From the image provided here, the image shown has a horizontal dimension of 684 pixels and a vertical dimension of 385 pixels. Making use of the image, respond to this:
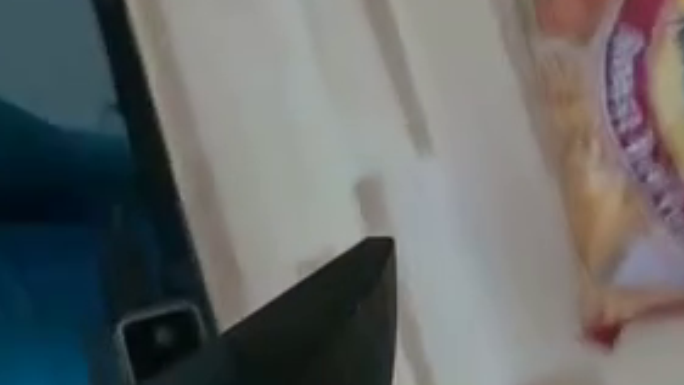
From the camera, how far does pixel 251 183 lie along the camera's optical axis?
384 mm

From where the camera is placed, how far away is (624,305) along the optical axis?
10.26 inches

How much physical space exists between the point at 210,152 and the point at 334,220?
0.251ft

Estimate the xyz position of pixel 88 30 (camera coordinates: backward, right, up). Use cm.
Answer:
(-43.2, -12.8, 8.4)

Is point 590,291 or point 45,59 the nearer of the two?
point 590,291

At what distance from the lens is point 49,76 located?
45.1cm

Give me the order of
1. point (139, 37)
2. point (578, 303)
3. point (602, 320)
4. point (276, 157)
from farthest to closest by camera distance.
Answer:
point (139, 37)
point (276, 157)
point (578, 303)
point (602, 320)

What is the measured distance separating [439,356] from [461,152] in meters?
0.087

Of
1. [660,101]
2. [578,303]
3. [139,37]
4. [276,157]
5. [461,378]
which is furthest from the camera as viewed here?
[139,37]

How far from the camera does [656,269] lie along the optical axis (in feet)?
0.820

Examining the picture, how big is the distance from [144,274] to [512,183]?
0.599 feet

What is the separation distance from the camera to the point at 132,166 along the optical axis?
42.3cm

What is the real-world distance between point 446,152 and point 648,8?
110 millimetres

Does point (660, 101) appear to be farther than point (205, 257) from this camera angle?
No

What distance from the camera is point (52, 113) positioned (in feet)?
1.489

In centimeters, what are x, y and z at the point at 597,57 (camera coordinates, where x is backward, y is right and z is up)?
(-25.8, 8.7, 4.6)

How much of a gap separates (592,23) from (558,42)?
20 millimetres

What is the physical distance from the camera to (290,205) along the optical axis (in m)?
0.373

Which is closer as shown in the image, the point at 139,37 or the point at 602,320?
the point at 602,320

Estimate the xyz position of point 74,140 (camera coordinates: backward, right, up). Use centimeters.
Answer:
(-44.7, -13.8, 2.9)

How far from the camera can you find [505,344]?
0.319m

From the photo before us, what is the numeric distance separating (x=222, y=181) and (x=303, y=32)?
3.29 inches

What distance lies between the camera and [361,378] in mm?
88
